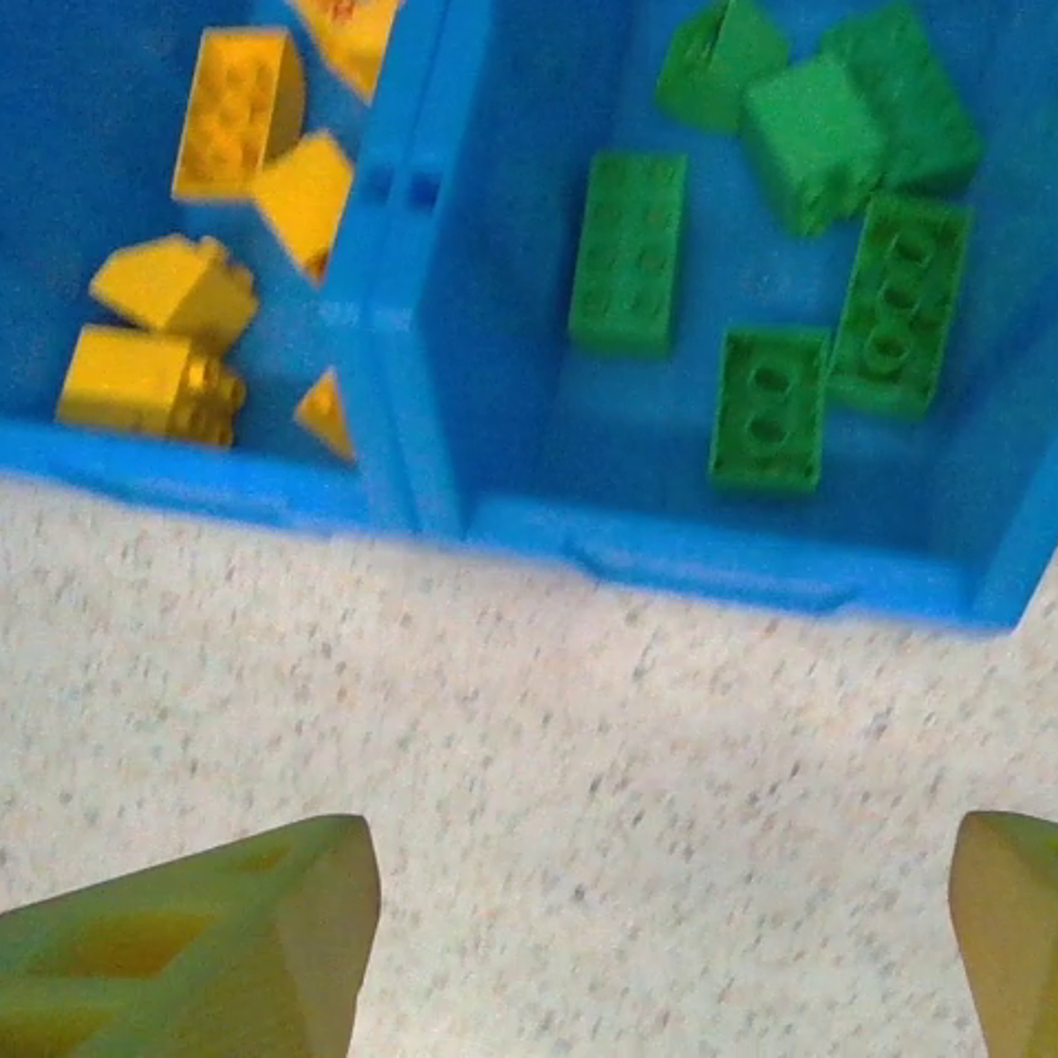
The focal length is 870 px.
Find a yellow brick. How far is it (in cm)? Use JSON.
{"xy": [245, 104], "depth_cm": 29.7}
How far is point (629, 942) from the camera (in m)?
0.253
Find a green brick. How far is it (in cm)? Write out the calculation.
Location: (633, 219)
Edge pixels: (617, 351), (638, 156)
Size in the image = √((638 − 617)² + (351 − 156)²) = 196 px
True size ≈ 6.6 cm
Distance from the camera = focal length × true size ÷ size in the image = 870 × 6.6 ÷ 196 = 29.3 cm
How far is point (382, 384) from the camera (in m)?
0.192
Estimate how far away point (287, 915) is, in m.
0.073
